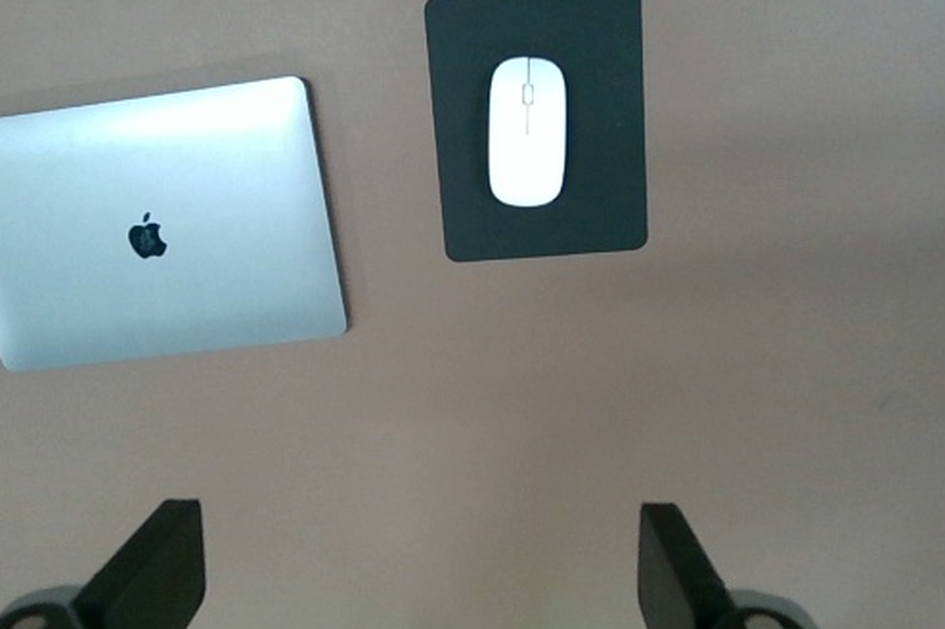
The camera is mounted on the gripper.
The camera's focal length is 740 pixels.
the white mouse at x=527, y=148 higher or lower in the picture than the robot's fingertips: higher
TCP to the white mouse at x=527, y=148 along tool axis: 0.406 m
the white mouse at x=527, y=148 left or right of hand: right
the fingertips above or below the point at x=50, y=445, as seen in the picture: below
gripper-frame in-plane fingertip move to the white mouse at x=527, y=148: right: 0.055 m, up: 0.112 m
